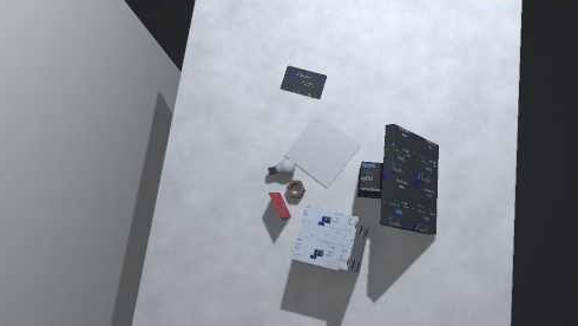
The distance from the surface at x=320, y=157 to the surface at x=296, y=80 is 0.17 m.
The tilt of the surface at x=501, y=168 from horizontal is 0°.
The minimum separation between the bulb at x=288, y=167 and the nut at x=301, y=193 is 0.01 m.
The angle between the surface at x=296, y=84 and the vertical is 90°.
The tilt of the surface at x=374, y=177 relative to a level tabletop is 0°.
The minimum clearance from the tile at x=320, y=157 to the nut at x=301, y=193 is 0.02 m.
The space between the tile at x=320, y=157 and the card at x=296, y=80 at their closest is 0.03 m.
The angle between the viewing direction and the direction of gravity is 13°.
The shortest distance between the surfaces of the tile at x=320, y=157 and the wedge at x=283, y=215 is 0.06 m.
